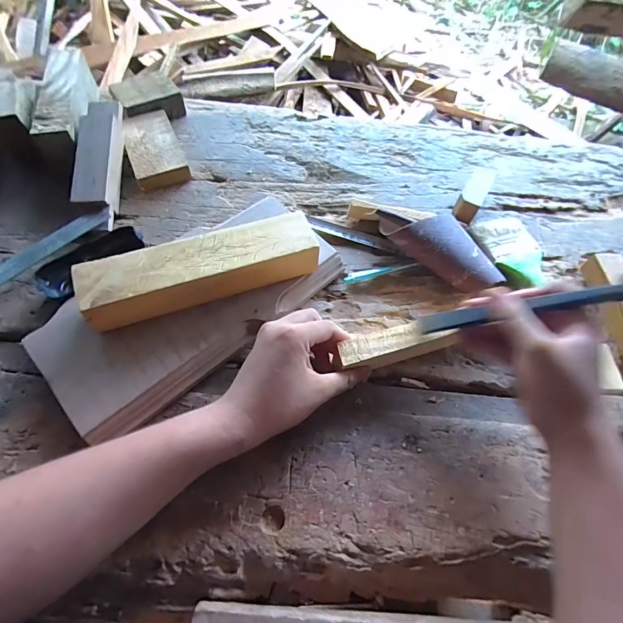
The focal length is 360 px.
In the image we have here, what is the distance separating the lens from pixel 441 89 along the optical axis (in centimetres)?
148.5

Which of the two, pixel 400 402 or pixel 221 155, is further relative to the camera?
pixel 221 155

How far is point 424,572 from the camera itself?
29.5 centimetres

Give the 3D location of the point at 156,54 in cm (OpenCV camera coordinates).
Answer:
(-52.9, -87.6, 122.0)

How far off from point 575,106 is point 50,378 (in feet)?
8.576

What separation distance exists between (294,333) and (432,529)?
0.640 ft

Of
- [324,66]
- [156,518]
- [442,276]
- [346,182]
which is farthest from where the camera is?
[324,66]

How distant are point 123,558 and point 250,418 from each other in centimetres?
14.2

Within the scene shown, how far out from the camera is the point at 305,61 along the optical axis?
50.95 inches

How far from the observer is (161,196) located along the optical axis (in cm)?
47.0

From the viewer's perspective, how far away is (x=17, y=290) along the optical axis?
38.8cm

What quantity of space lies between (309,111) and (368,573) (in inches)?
51.99

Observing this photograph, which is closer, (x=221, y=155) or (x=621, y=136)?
(x=221, y=155)

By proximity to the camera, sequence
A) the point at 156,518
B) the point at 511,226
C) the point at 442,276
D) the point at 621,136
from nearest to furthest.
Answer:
the point at 156,518
the point at 442,276
the point at 511,226
the point at 621,136

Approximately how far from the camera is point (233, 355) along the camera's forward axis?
1.179ft

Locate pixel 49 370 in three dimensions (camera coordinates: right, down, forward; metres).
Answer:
(-0.240, 0.054, 0.329)

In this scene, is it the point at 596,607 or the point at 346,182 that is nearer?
the point at 596,607

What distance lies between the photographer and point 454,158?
53.5cm

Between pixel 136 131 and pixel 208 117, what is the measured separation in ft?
0.375

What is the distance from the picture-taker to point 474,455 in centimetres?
32.4

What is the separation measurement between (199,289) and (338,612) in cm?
29.0

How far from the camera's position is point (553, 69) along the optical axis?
44.75 inches

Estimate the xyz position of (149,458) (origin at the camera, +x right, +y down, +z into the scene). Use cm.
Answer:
(-11.5, 10.4, 25.3)
